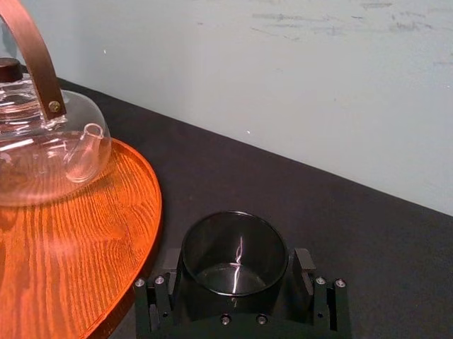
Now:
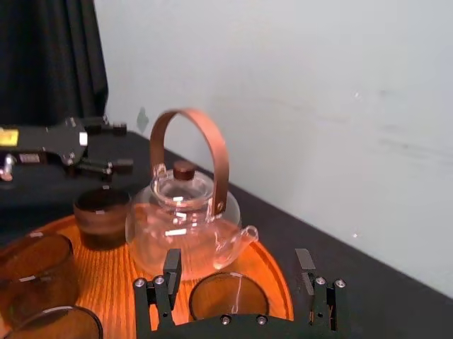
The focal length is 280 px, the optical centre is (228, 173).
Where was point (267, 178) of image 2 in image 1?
[155, 87]
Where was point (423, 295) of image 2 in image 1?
[307, 176]
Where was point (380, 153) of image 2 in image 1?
[257, 32]
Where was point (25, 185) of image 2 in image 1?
out of view
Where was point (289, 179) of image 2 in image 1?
[177, 82]
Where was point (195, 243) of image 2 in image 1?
[36, 156]
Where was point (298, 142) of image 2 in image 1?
[176, 35]
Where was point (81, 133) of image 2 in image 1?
out of view
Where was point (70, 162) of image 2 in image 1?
out of view
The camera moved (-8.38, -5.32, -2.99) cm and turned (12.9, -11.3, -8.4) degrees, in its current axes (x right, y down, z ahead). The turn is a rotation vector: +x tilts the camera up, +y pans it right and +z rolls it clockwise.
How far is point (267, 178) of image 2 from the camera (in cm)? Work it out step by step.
Match in image 1: (155, 87)
Lens distortion: small
Without the rotation = (155, 87) rotated by (-12.9, 11.3, 8.4) degrees = (222, 149)
Disparity in x = 222 - 267 = -45 px
Pixels from centre = 222 - 228 = -6 px
Depth = (focal length · move right - pixels from centre · move ahead) / disparity = (280 · (-8.38) - (-6) · (-2.99)) / (-45) = (-2346.4 - 17.94) / (-45) = -2364.34 / (-45) = 52.5 cm
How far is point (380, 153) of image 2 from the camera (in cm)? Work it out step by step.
Match in image 1: (257, 32)
Lens distortion: small
Without the rotation = (257, 32) rotated by (-12.9, 11.3, 8.4) degrees = (325, 109)
Disparity in x = 325 - 380 = -55 px
Pixels from centre = 325 - 228 = 97 px
Depth = (focal length · move right - pixels from centre · move ahead) / disparity = (280 · (-8.38) - 97 · (-2.99)) / (-55) = (-2346.4 - (-290.03)) / (-55) = -2056.37 / (-55) = 37.4 cm
